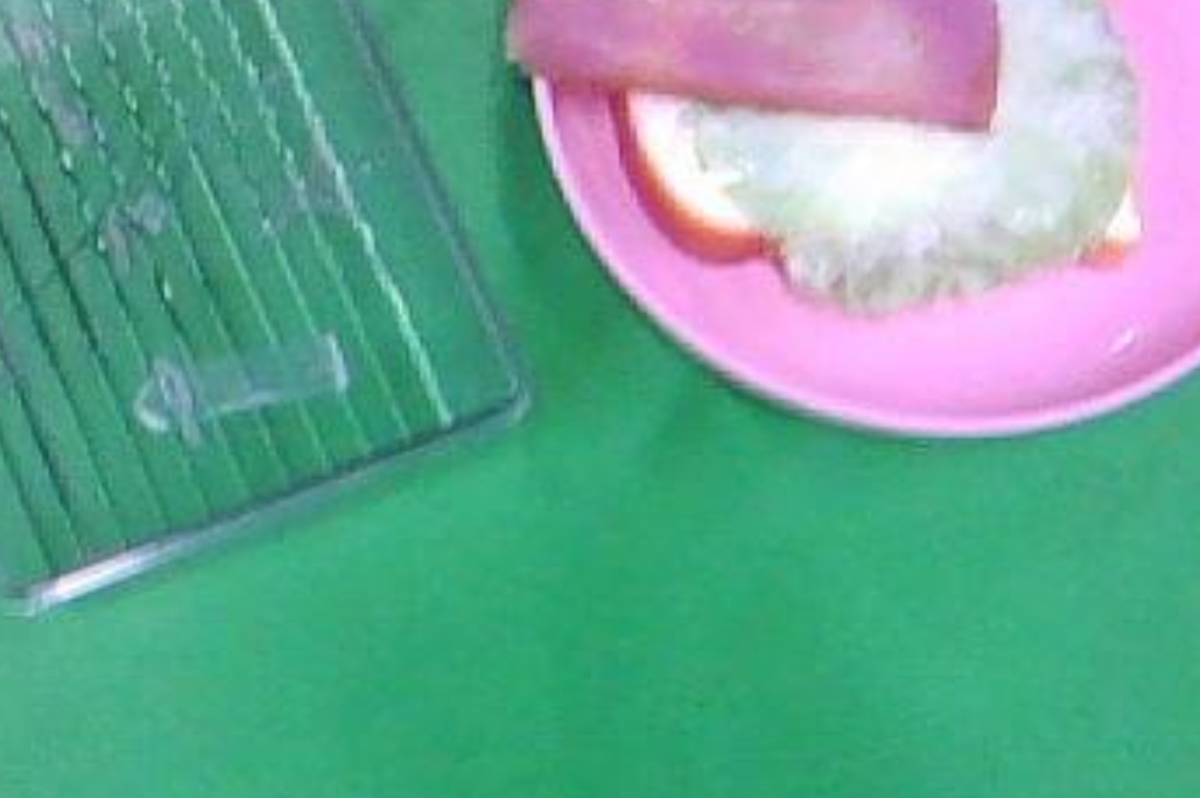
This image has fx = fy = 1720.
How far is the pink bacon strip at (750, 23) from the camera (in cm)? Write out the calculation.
Real size ≈ 12.5 cm
Opposite edges: (514, 0), (998, 49)
Apparent size = √((998 - 514)² + (49 - 0)²) = 486 px
Depth = focal length · real size / apparent size = 1720 · 12.5 / 486 = 44.2 cm
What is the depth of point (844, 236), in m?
0.443
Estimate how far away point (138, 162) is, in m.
0.462
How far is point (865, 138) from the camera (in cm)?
44.7
